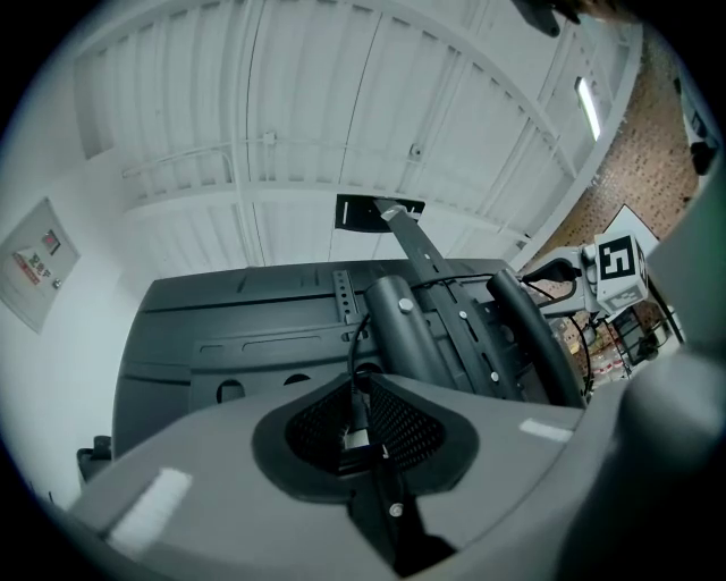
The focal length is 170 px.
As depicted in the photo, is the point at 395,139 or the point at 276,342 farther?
the point at 395,139

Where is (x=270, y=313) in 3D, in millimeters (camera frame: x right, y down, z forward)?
(-155, 37, 267)

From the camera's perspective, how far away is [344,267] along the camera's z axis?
0.39 m

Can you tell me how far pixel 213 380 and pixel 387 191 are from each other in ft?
5.79

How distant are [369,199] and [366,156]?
46.27 inches

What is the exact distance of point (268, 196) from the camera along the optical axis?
3.666 ft

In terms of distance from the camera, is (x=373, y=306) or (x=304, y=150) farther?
(x=304, y=150)

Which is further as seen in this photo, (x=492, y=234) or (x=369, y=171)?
(x=492, y=234)

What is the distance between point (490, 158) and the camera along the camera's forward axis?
4.281 ft

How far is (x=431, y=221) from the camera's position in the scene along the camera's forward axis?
6.149 ft

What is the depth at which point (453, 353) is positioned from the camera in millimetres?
181

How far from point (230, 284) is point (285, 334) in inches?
9.15

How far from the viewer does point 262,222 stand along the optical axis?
1.42m

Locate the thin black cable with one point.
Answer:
(356,340)

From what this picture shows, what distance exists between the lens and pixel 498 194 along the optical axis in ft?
5.58

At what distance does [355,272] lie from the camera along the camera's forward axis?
1.232 ft

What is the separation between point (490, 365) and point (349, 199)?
0.44 meters

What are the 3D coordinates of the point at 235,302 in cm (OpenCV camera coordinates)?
(-23.1, 1.9, 26.9)

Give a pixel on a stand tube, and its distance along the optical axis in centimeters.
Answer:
[397,329], 14.1 centimeters
